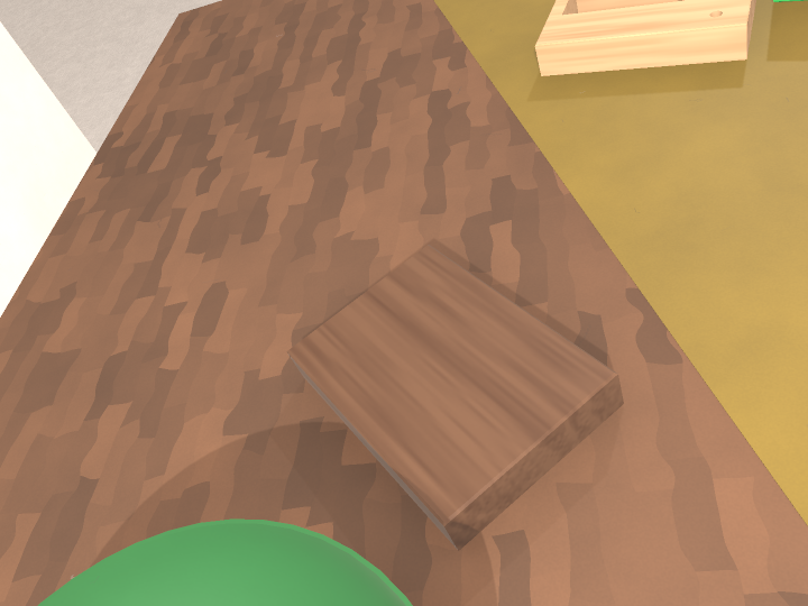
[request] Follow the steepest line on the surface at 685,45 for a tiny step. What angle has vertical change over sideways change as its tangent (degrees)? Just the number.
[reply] 90
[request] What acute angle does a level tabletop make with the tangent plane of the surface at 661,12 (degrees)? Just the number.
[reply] 0
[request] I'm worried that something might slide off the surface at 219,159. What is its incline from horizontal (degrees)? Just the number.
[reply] 0
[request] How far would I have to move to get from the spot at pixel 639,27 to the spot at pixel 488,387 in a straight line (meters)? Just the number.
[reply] 0.212
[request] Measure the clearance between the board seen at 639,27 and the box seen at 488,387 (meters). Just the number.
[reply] 0.141
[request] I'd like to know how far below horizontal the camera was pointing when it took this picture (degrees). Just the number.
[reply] 43
